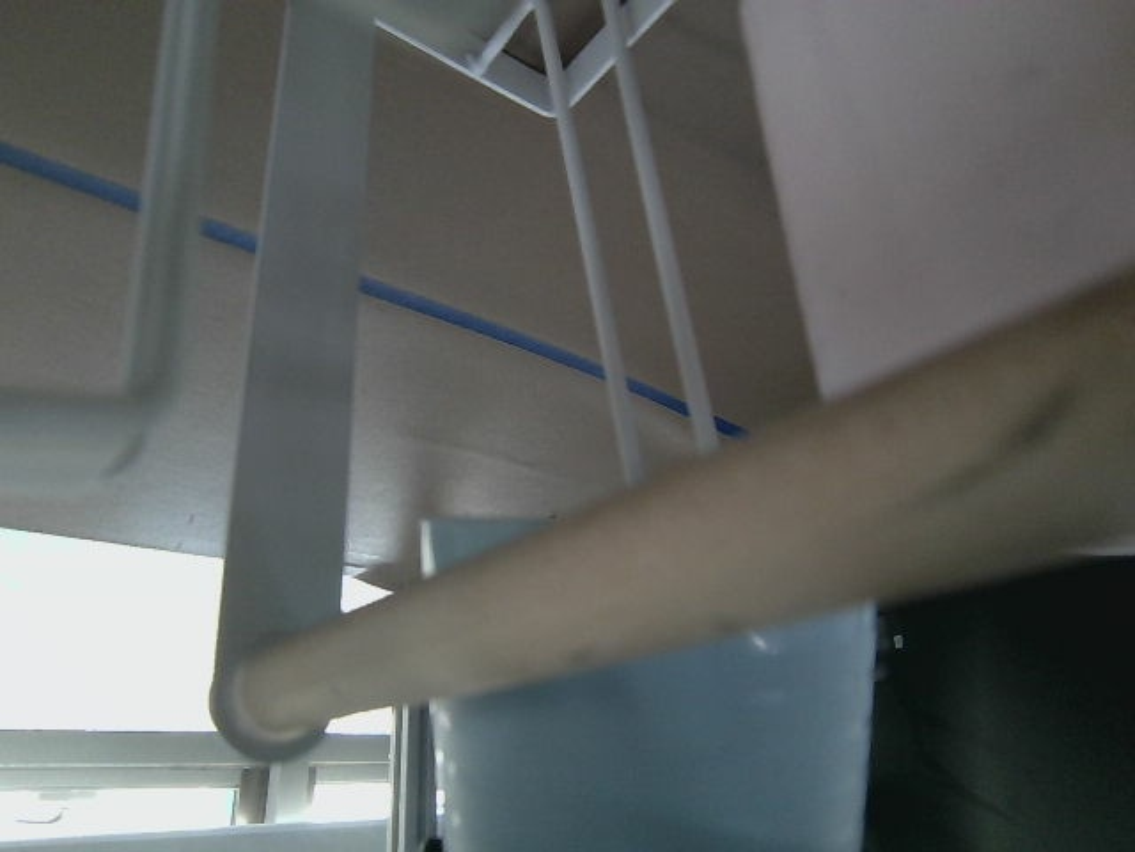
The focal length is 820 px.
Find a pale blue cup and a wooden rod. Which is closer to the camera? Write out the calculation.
Pale blue cup: at (648, 712), depth ≈ 10.3 cm
Wooden rod: at (712, 570), depth ≈ 6.1 cm
Depths: 6.1 < 10.3
Closer to the camera: wooden rod
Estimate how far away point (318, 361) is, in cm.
15.0
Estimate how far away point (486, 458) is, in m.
0.482
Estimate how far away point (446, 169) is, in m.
0.262
